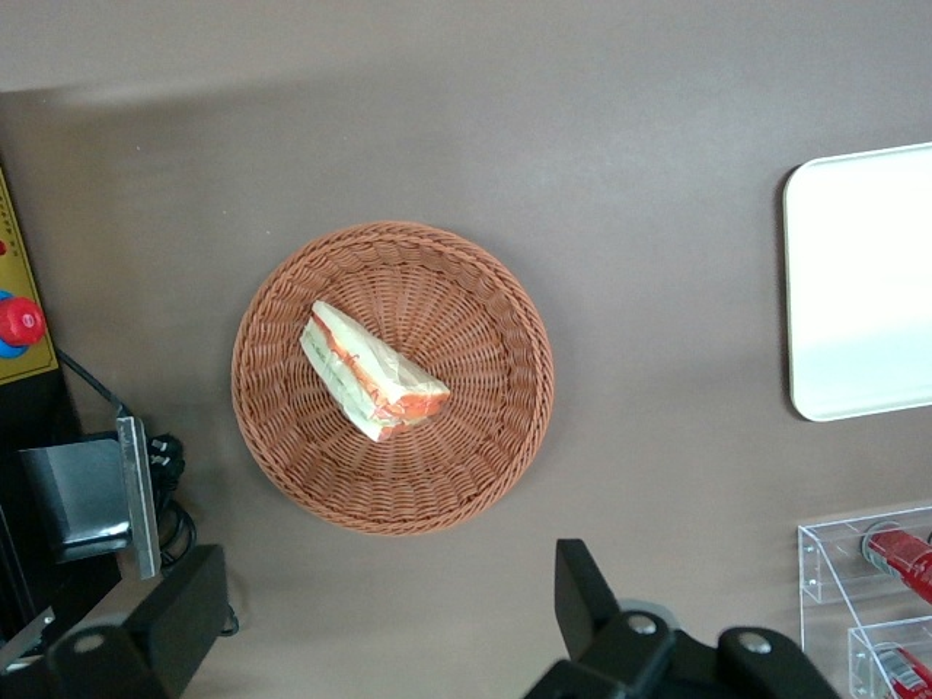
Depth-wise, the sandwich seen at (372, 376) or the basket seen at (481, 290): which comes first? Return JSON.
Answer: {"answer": "sandwich"}
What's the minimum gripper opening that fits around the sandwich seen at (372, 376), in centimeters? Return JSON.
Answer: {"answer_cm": 6.6}
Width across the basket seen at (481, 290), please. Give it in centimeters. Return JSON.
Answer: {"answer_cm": 29.1}
